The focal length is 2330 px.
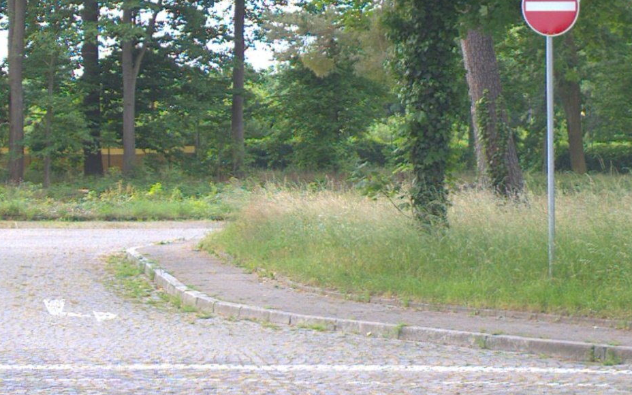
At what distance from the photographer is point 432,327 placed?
22.0 meters

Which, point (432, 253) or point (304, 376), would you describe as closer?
point (304, 376)

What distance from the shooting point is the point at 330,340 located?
21.1 m

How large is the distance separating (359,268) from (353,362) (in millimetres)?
8866

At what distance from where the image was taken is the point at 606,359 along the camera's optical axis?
19798 mm

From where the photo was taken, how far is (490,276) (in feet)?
83.0

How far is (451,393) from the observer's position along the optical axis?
52.9ft

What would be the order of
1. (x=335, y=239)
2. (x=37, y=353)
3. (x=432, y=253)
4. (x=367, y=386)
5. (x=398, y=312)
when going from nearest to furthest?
(x=367, y=386), (x=37, y=353), (x=398, y=312), (x=432, y=253), (x=335, y=239)

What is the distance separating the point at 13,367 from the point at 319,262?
12120mm

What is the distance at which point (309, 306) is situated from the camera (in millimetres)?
24725

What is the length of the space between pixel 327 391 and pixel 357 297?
10068mm

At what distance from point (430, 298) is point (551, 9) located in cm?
339

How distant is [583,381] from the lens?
17.1m

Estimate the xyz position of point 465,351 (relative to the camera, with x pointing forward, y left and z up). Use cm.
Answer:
(2050, -131, -133)

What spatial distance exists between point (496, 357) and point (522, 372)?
138 centimetres

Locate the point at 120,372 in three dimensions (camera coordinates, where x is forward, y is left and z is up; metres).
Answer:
(17.13, 1.44, -1.28)

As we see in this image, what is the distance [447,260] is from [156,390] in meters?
10.1

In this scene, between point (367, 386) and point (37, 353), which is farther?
point (37, 353)

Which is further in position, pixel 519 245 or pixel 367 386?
pixel 519 245

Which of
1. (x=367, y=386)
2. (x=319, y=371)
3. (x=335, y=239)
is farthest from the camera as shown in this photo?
(x=335, y=239)

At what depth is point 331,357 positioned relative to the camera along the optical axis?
62.0 feet

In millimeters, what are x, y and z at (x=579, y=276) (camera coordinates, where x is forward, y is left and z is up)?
(23196, -2607, -776)

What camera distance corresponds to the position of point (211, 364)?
18107 mm
